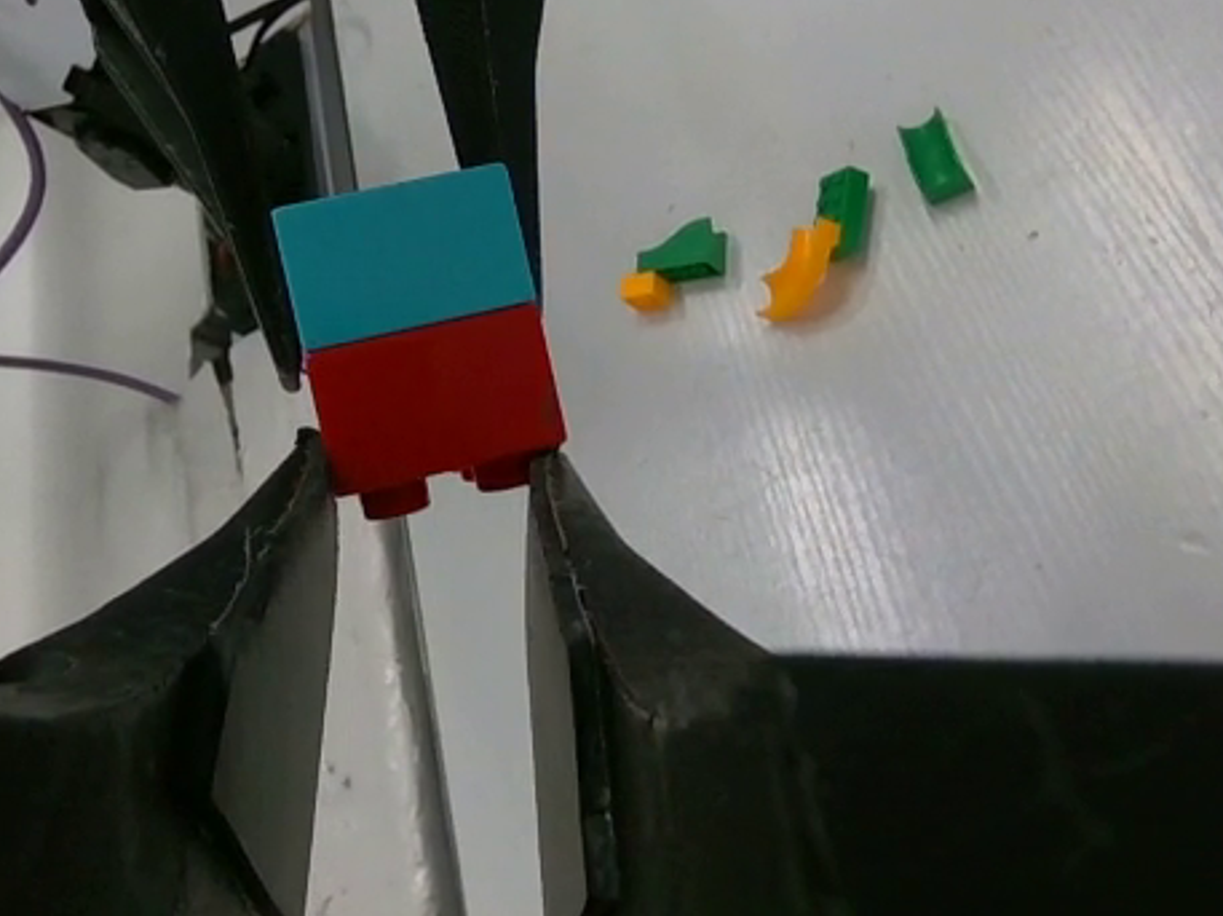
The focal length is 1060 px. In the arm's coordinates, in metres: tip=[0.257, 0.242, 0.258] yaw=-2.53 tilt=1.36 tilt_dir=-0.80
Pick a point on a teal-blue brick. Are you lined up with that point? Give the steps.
Teal-blue brick: pixel (402, 255)
Spot straight below the gripper: (434, 468)
Error right in the picture: about 0.011 m (as if seen from straight overhead; perspective puts the point's pixel left of the landing spot)
Error up in the picture: about 0.021 m
Picture right, in the arm's axes = (cos(yaw), sin(yaw)) = (cos(-2.53), sin(-2.53)) = (-0.819, -0.574)
Picture up, in the arm's axes = (-sin(yaw), cos(yaw)) = (0.574, -0.819)
Move = error right * picture right + error up * picture up = 0.011 * (-0.819, -0.574) + 0.021 * (0.574, -0.819) = (0.003, -0.024) m
Target = tip + move = (0.257, 0.242) + (0.003, -0.024) = (0.260, 0.218) m
Distance to move = sqrt(0.003^2 + (-0.024)^2) = 0.024 m
Lined up (within 0.02 m)? 0.024 >= 0.02, so no
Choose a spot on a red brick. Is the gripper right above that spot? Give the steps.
Red brick: pixel (429, 403)
Spot straight below the gripper: (434, 468)
Error right in the picture: about 0.010 m
Error up in the picture: about 0.003 m
Picture right, in the arm's axes = (cos(yaw), sin(yaw)) = (cos(-2.53), sin(-2.53)) = (-0.819, -0.574)
Picture up, in the arm's axes = (-sin(yaw), cos(yaw)) = (0.574, -0.819)
Move = error right * picture right + error up * picture up = 0.010 * (-0.819, -0.574) + 0.003 * (0.574, -0.819) = (-0.006, -0.008) m
Target = tip + move = (0.257, 0.242) + (-0.006, -0.008) = (0.251, 0.234) m
Distance to move = sqrt((-0.006)^2 + (-0.008)^2) = 0.010 m
Lined up (within 0.02 m)? 0.010 < 0.02, so yes
